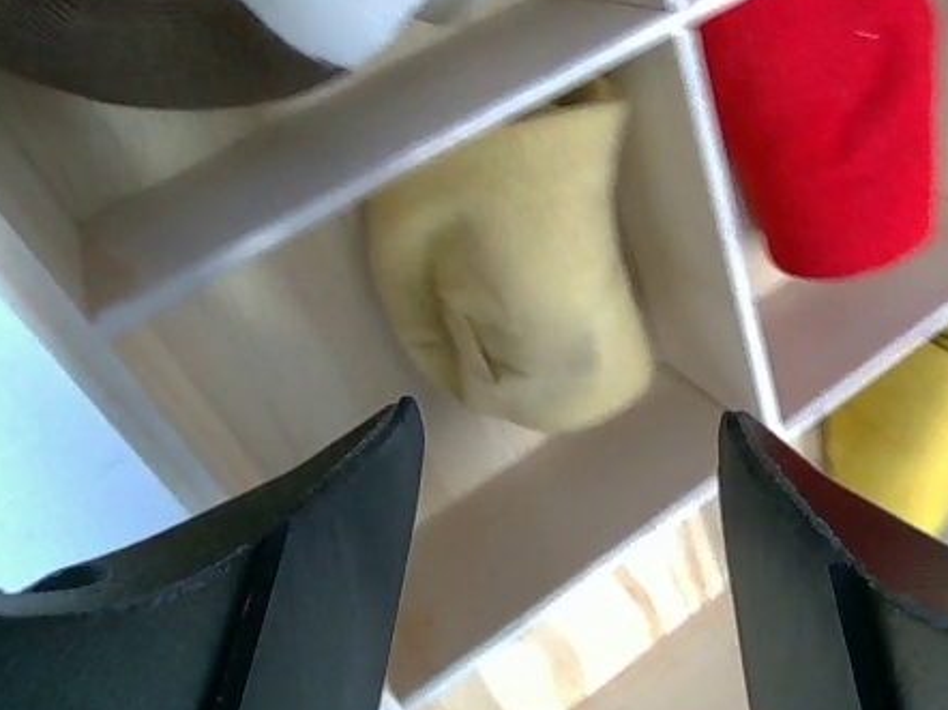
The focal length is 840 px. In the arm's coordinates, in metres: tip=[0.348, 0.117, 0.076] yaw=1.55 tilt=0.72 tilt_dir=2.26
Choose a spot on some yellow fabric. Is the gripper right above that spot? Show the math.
Yellow fabric: at (498, 264)
Where the gripper would land: (473, 341)
Error right in the picture ≈ 0.004 m
Error up in the picture ≈ 0.019 m
Picture right, in the arm's axes = (cos(yaw), sin(yaw)) = (cos(1.55), sin(1.55)) = (0.021, 1.000)
Picture up, in the arm's axes = (-sin(yaw), cos(yaw)) = (-1.000, 0.021)
Move = error right * picture right + error up * picture up = 0.004 * (0.021, 1.000) + 0.019 * (-1.000, 0.021) = (-0.019, 0.004) m
New position = tip + move = (0.348, 0.117) + (-0.019, 0.004) = (0.329, 0.121) m
Length of the move = sqrt((-0.019)^2 + 0.004^2) = 0.019 m
Lined up (within 0.02 m)? 0.019 < 0.02, so yes
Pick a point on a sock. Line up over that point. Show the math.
Sock: at (822, 63)
Where the gripper would land: (473, 341)
Error right in the picture ≈ 0.080 m
Error up in the picture ≈ 0.054 m
Picture right, in the arm's axes = (cos(yaw), sin(yaw)) = (cos(1.55), sin(1.55)) = (0.021, 1.000)
Picture up, in the arm's axes = (-sin(yaw), cos(yaw)) = (-1.000, 0.021)
Move = error right * picture right + error up * picture up = 0.080 * (0.021, 1.000) + 0.054 * (-1.000, 0.021) = (-0.052, 0.081) m
New position = tip + move = (0.348, 0.117) + (-0.052, 0.081) = (0.296, 0.198) m
Length of the move = sqrt((-0.052)^2 + 0.081^2) = 0.096 m
Lined up already (within 0.02 m)? 0.096 >= 0.02, so no
